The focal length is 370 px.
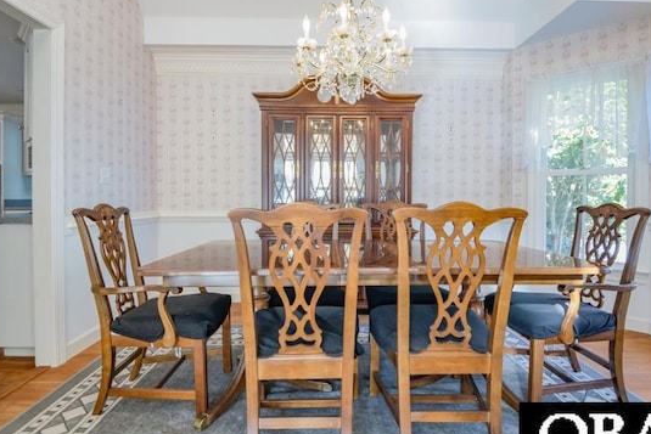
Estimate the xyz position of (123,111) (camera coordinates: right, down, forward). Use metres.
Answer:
(-1.65, -0.87, 3.09)

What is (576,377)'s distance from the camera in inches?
81.5

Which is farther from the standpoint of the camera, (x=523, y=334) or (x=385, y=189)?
(x=385, y=189)

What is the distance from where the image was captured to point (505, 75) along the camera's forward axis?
3.55m

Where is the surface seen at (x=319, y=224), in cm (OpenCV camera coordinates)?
(-2, 2, 123)

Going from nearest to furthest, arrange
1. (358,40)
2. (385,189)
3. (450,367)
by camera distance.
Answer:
(450,367), (358,40), (385,189)

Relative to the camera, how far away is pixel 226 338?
2136 mm

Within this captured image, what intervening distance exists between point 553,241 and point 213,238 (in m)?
3.20

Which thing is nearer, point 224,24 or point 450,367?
point 450,367

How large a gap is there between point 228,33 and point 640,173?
3.62 m

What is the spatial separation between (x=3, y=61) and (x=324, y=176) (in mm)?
4015

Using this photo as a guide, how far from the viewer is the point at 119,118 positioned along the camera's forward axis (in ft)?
9.94

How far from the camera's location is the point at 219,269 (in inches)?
59.7

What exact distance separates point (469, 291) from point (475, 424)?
748 millimetres

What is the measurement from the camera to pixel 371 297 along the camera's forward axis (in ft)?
7.07

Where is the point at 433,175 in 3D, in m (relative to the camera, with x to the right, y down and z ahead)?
(1.09, -0.42, 3.69)

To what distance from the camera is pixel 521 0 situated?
3.14 m

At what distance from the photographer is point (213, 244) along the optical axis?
2269mm

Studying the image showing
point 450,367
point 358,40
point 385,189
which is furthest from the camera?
point 385,189

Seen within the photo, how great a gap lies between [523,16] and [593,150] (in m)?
1.31

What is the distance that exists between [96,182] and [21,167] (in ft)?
13.1

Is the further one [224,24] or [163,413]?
[224,24]

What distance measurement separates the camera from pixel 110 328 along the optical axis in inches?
67.9
